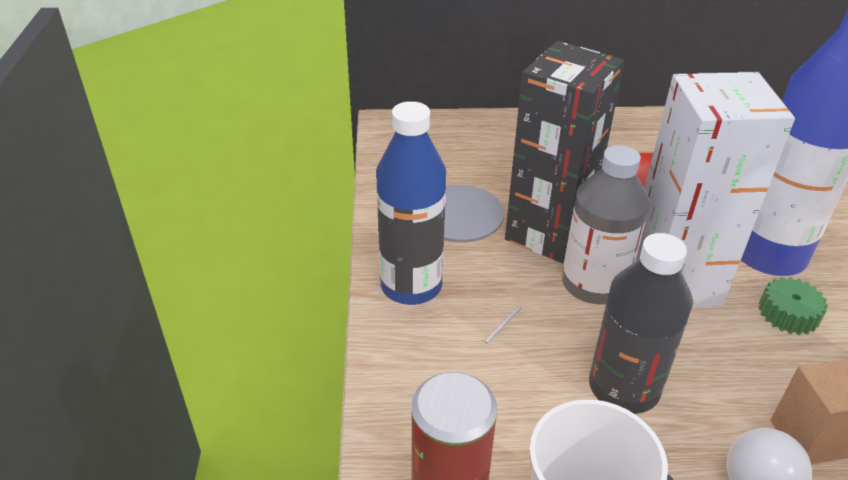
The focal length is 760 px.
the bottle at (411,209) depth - 64.0 cm.
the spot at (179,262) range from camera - 189.5 cm.
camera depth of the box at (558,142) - 67.9 cm.
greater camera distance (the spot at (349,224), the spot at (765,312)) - The spot at (349,224).
